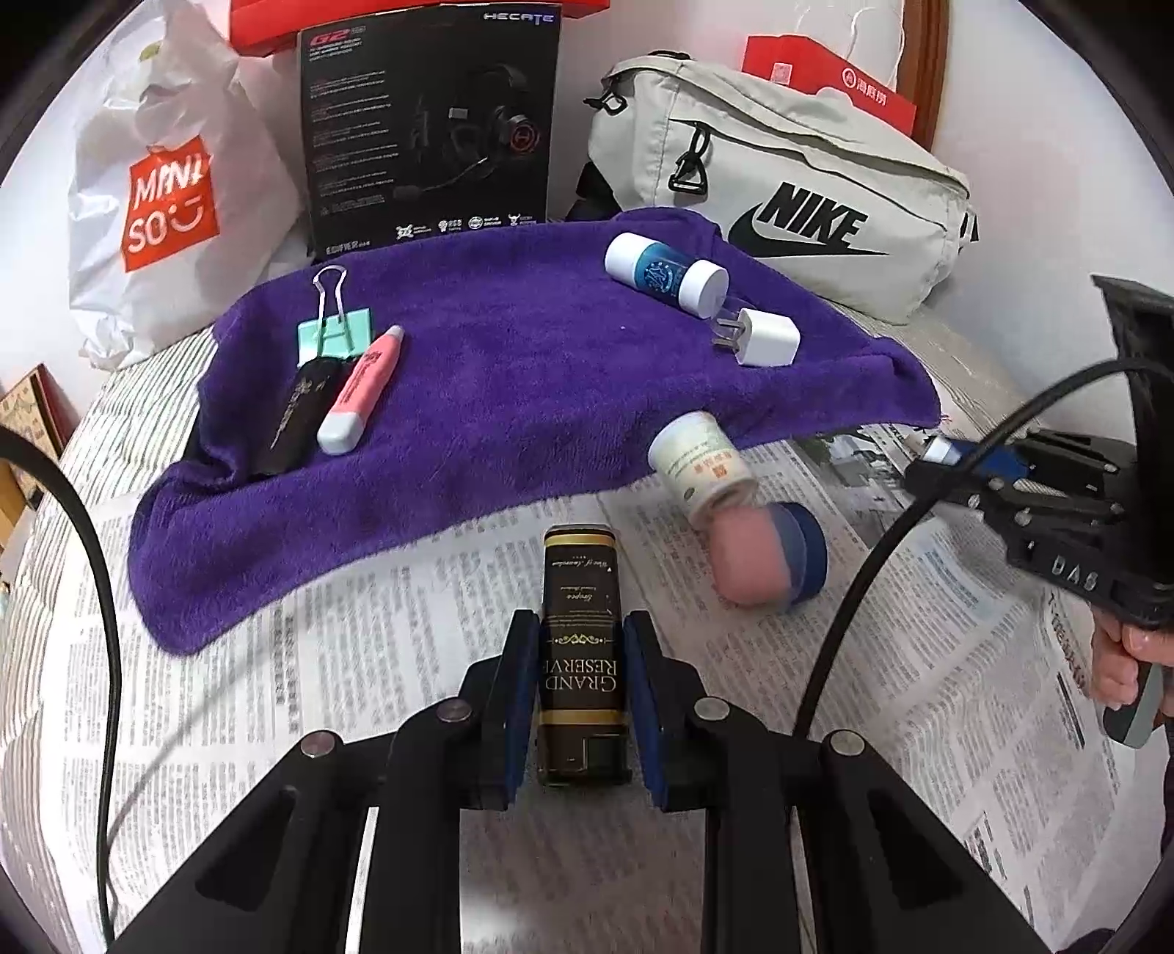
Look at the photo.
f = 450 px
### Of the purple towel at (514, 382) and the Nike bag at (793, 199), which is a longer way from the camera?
The Nike bag is farther.

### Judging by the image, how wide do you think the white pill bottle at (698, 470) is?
Just about 0.026 metres.

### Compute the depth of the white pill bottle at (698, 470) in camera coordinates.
I'd say 0.142 metres.

